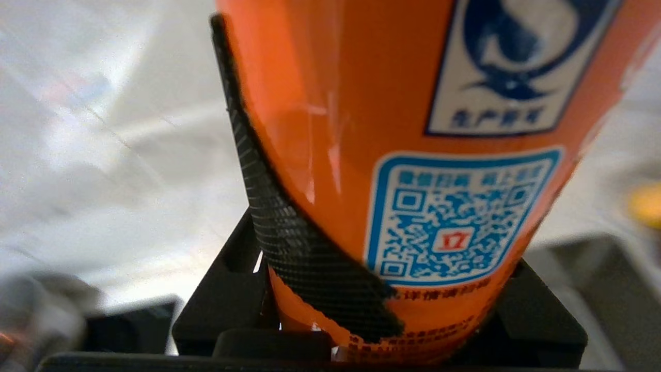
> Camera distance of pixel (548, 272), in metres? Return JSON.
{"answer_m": 0.573}
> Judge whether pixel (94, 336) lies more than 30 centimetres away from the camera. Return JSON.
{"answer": true}
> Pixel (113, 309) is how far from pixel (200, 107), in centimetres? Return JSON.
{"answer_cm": 51.8}
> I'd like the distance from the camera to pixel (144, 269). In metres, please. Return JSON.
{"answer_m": 0.665}
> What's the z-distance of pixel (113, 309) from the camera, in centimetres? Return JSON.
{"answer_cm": 68.1}
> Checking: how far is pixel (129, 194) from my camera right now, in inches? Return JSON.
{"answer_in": 20.2}
